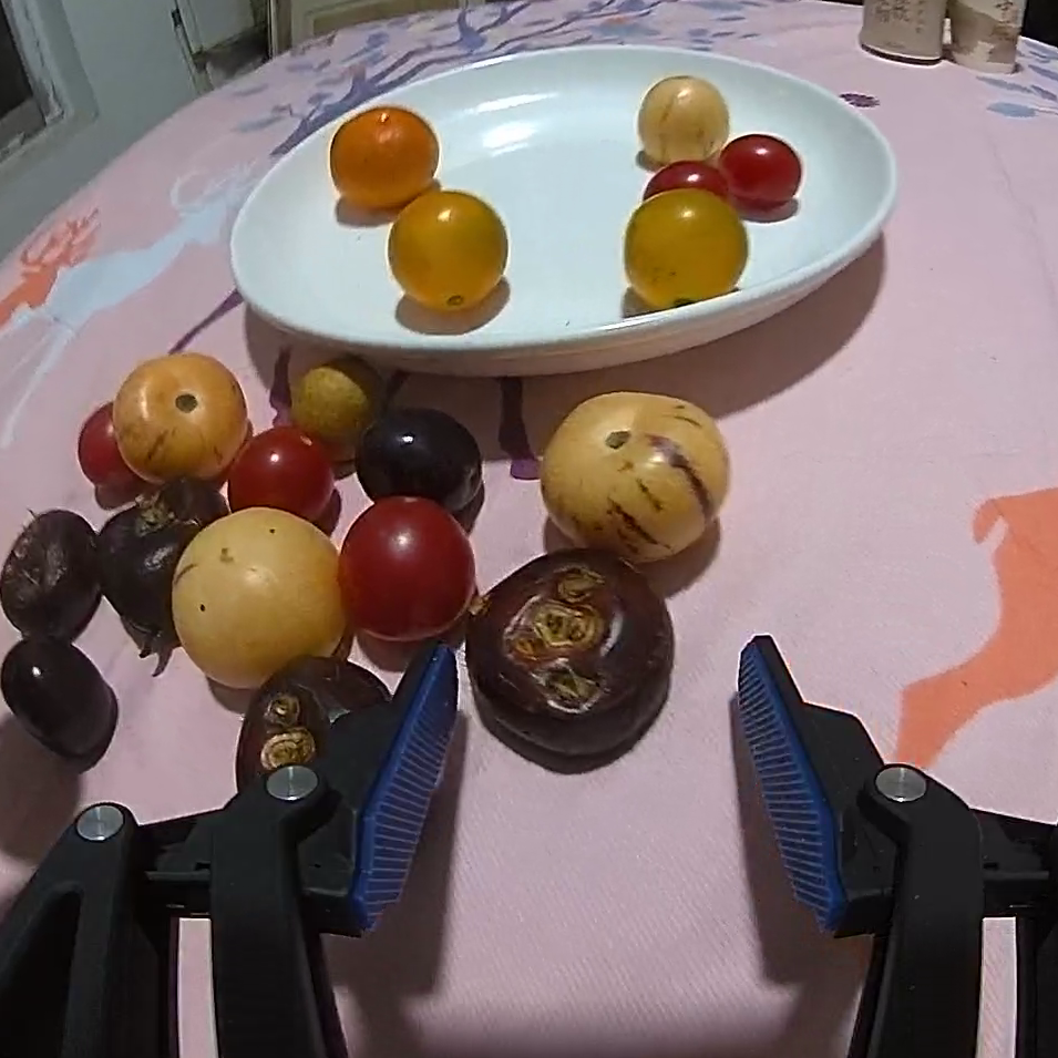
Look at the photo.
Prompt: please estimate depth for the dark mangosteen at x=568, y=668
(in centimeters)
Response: 12.1 centimeters from the camera.

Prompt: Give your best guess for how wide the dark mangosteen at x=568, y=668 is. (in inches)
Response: It measures about 1.5 inches.

